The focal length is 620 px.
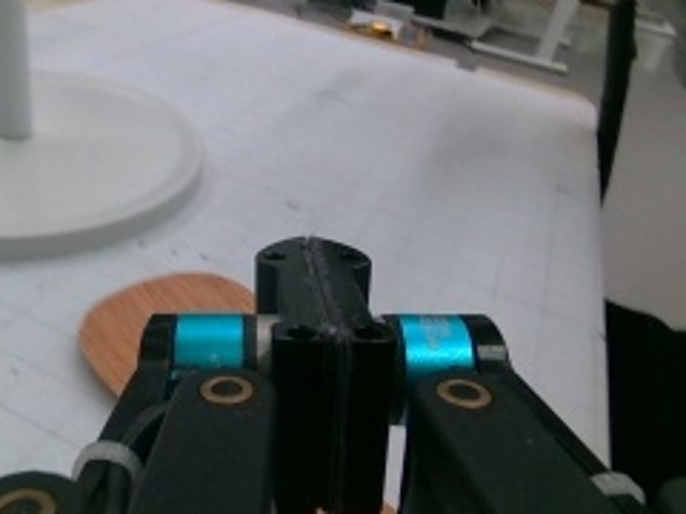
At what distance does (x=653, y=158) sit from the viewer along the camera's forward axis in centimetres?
264.2

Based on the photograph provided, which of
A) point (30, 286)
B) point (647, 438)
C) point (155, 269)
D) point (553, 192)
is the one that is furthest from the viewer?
point (553, 192)

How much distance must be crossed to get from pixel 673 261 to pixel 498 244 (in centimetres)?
174.1

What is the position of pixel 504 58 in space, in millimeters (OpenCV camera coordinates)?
(826, -1041, 3415)

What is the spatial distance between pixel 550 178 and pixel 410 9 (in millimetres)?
3173

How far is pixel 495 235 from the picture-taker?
14.30 inches

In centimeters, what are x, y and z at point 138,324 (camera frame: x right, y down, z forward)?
(-7.7, 2.5, 22.3)

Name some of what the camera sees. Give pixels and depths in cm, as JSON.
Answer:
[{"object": "spatula", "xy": [127, 326], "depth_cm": 21.9}]

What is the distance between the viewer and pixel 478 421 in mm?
69

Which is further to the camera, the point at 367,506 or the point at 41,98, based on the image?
the point at 41,98

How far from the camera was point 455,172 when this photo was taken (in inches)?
16.80

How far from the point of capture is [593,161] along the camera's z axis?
0.498 m

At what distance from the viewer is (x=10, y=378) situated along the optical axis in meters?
0.195

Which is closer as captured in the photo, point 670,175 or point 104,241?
point 104,241

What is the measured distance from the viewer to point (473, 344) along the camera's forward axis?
3.41 inches

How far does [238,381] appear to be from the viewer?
0.070 metres

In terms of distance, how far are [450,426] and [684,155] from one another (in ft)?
9.888

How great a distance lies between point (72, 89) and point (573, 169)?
35.3 cm
